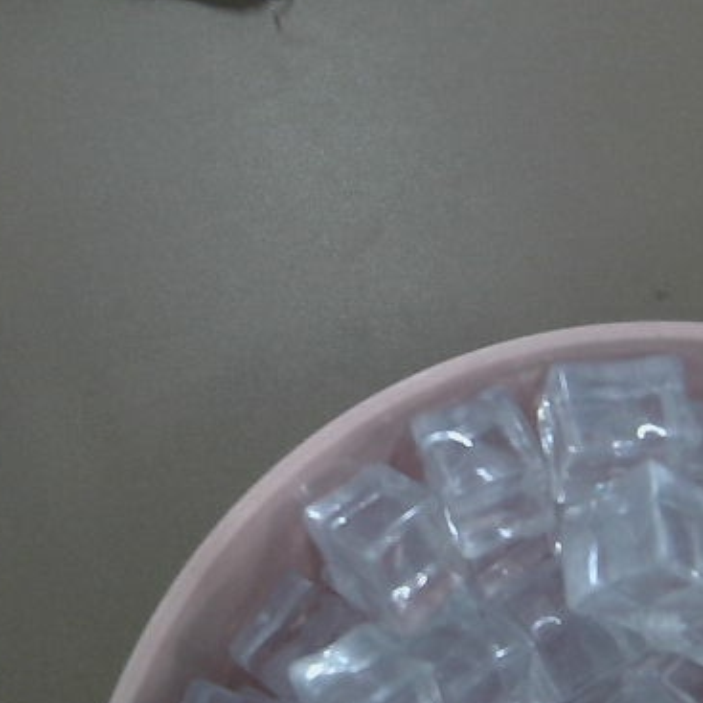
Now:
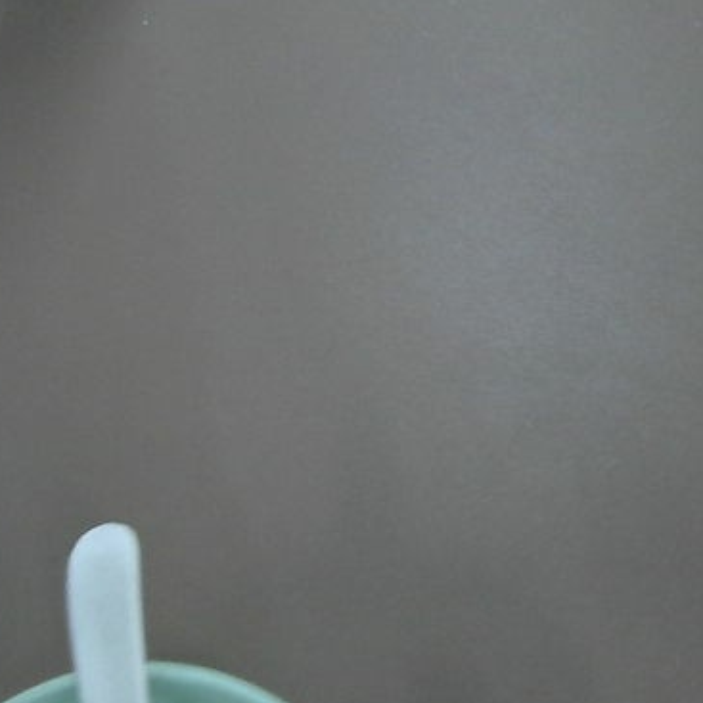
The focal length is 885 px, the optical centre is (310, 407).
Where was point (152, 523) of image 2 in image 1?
out of view
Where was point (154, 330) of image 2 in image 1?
out of view
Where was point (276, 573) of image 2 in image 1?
out of view
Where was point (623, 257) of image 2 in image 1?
out of view
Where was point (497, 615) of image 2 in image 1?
out of view
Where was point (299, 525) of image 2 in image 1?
out of view
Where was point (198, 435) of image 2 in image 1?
out of view
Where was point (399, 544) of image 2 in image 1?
out of view
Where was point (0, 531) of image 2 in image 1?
out of view
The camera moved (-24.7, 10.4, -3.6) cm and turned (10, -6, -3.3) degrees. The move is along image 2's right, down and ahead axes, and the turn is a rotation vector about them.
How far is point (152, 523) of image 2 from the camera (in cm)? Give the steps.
Match in image 1: out of view, so can't triangulate
Estimated depth ≈ 29.1 cm
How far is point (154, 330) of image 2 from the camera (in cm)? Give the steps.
Match in image 1: out of view, so can't triangulate
Estimated depth ≈ 32.7 cm
